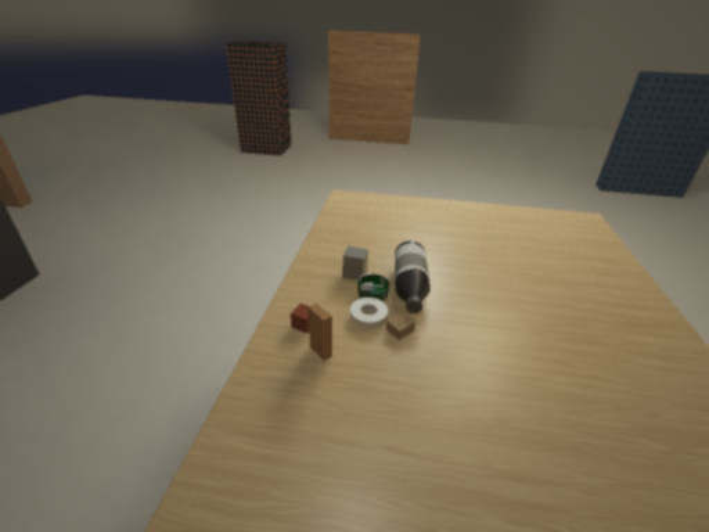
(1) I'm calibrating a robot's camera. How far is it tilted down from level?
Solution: 34°
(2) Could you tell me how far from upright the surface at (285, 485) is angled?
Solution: 90°
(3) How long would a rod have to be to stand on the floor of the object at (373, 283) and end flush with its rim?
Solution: 2.0 centimeters
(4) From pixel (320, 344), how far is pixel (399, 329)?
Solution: 14.0 centimeters
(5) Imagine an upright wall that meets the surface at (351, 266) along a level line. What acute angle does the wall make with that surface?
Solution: 0°
